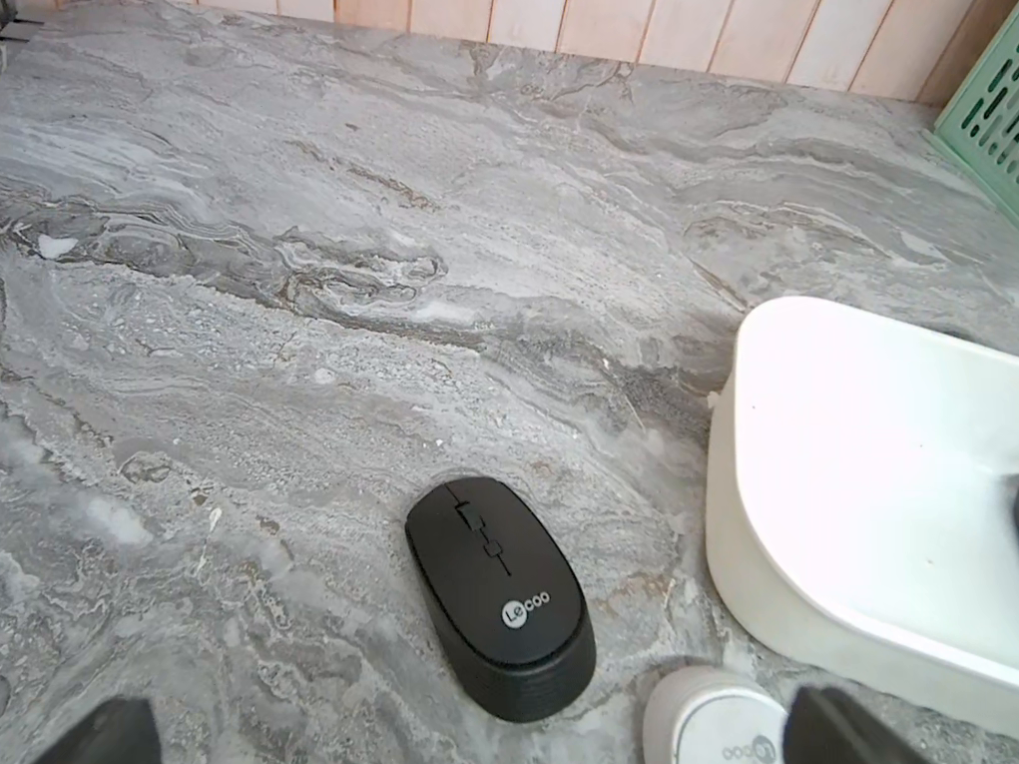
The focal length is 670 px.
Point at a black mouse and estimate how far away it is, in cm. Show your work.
Pixel: (498, 577)
Opposite edges: (434, 624), (572, 569)
Span in the image = √((572 − 434)² + (624 − 569)²) = 149 px
Real span ≈ 5.7 cm
Distance = focal length × real span ÷ span in the image = 670 × 5.7 ÷ 149 = 25.6 cm
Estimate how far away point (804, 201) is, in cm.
49.7
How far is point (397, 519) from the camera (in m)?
0.30
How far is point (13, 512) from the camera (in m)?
0.28
